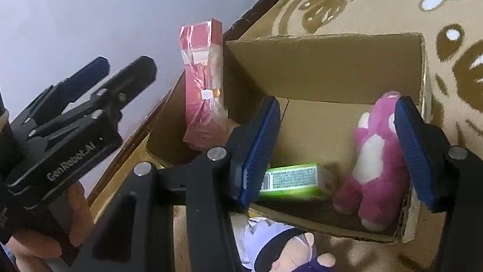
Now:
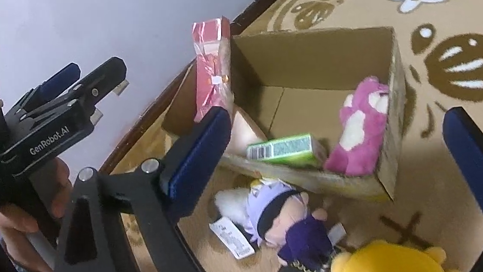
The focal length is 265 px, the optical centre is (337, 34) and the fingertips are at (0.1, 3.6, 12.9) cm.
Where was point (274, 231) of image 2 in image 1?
out of view
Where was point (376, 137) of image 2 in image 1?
[398, 170]
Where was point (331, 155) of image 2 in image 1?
[342, 188]
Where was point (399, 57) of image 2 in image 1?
[427, 70]
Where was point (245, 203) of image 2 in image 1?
[242, 236]
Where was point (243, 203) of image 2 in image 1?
[239, 236]
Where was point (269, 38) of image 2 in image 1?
[268, 44]
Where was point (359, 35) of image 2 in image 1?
[379, 42]
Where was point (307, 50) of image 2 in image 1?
[314, 59]
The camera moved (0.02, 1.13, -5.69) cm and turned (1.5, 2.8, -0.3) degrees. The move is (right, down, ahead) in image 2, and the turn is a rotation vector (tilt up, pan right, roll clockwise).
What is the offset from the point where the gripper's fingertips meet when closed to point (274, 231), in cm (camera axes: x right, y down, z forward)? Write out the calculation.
In image 1: out of view, so can't triangulate
Estimated depth ≈ 18.9 cm
Right of the camera ≈ -5.7 cm
Down from the camera ≈ 18.1 cm
Offset = (right, down, depth) − fingertips = (-5.7, 18.1, 18.9) − (0.1, 3.6, 12.9) = (-5.8, 14.5, 6.0) cm
Between the fingers? no
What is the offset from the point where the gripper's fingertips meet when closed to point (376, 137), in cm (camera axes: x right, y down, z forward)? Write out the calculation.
In image 1: (398, 170)
Lens distortion: too large to triangulate
Estimated depth ≈ 23.6 cm
Right of the camera ≈ 3.7 cm
Down from the camera ≈ 9.8 cm
Offset = (right, down, depth) − fingertips = (3.7, 9.8, 23.6) − (0.1, 3.6, 12.9) = (3.6, 6.2, 10.7) cm
Between the fingers? no
